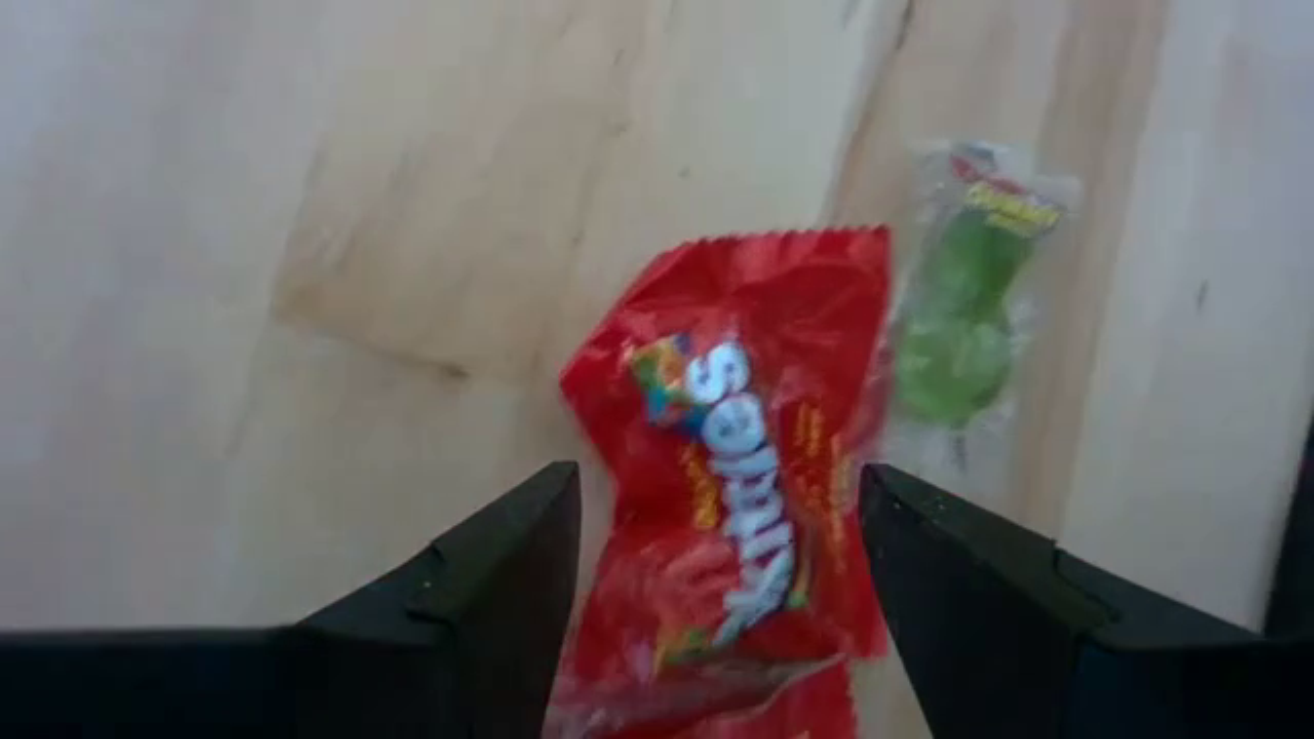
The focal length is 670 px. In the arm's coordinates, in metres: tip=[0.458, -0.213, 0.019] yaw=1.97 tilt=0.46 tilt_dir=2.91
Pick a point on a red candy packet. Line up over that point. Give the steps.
Red candy packet: at (723, 393)
Where the gripper would land: (724, 491)
Offset right in the picture: about -0.001 m
Offset up in the picture: about 0.017 m
Picture right, in the arm's axes = (cos(yaw), sin(yaw)) = (cos(1.97), sin(1.97)) = (-0.389, 0.921)
Picture up, in the arm's axes = (-sin(yaw), cos(yaw)) = (-0.921, -0.389)
Move = offset right * picture right + offset up * picture up = -0.001 * (-0.389, 0.921) + 0.017 * (-0.921, -0.389) = (-0.015, -0.008) m
Target = tip + move = (0.458, -0.213) + (-0.015, -0.008) = (0.443, -0.221) m
Distance to move = sqrt((-0.015)^2 + (-0.008)^2) = 0.017 m
Lined up before moving (within 0.02 m)? 0.017 < 0.02, so yes
